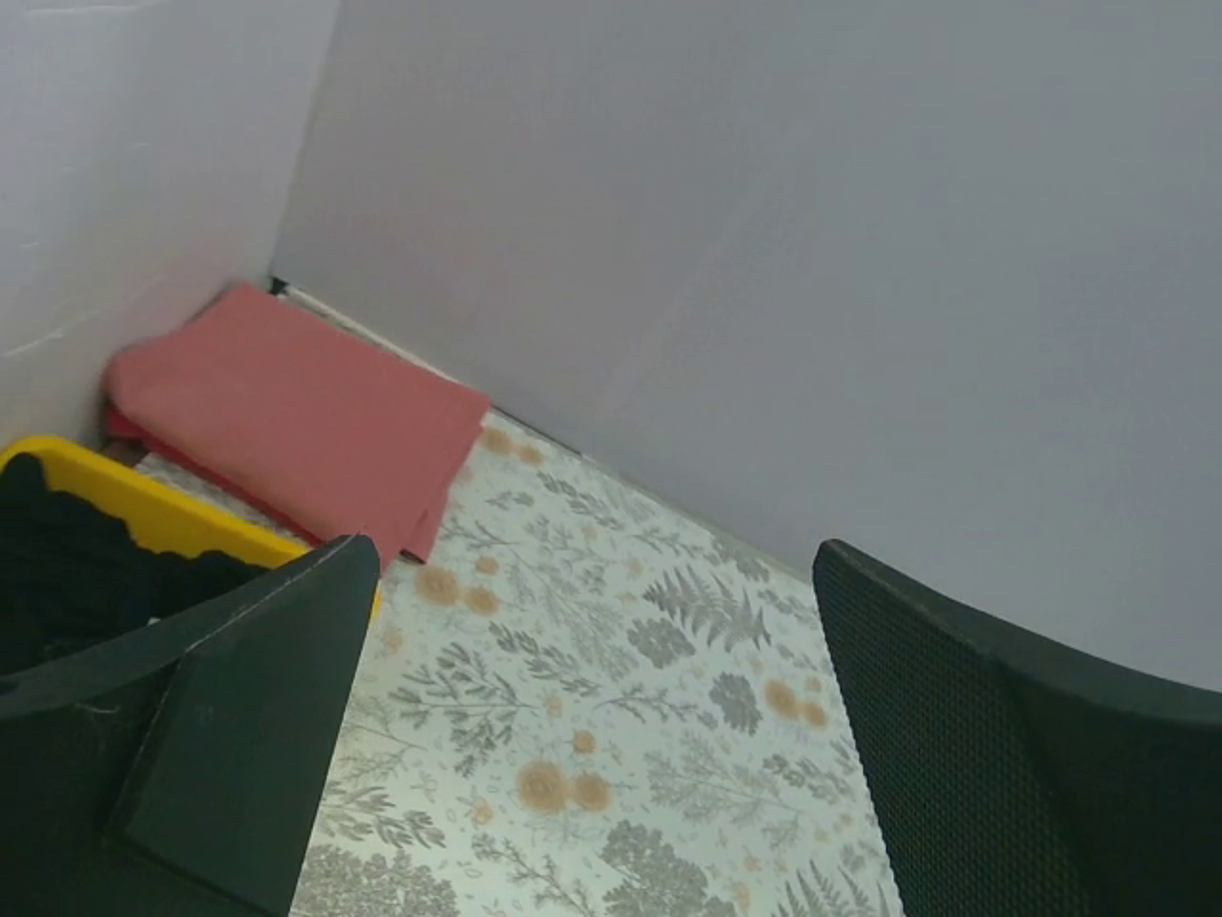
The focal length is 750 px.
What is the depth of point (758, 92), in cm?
60.9
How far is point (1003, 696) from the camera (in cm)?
8.0
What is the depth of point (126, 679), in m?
0.078
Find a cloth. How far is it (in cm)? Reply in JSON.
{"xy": [79, 583], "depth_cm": 45.1}
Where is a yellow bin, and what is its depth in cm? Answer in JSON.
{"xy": [167, 520], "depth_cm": 49.4}
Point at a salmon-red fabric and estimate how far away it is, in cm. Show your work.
Position in the image: (329, 430)
Endpoints: (140, 345), (447, 490)
Size in the image = sqrt((447 - 140)**2 + (490 - 345)**2) = 340 px
Real size ~ 26.1 cm
Depth = focal length * real size / size in the image = 750 * 26.1 / 340 = 57.6 cm
